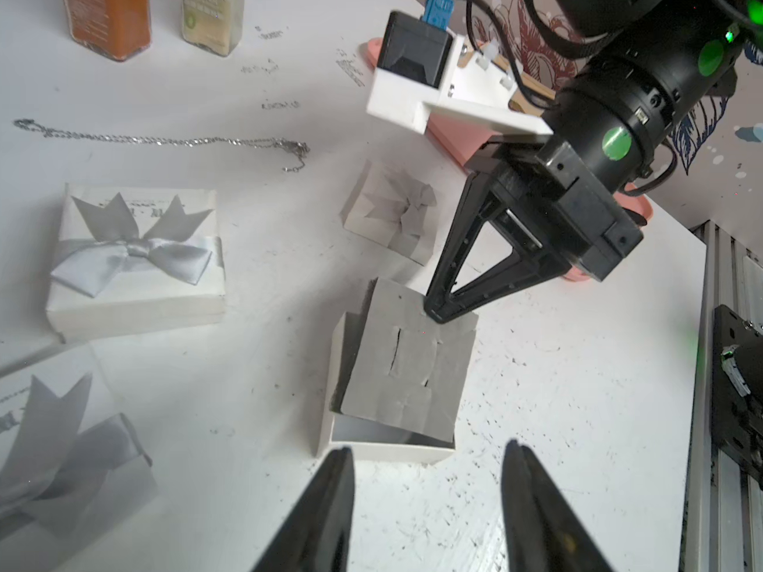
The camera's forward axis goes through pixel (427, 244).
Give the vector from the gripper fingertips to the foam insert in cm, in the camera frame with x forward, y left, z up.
(11.6, 1.1, -1.3)

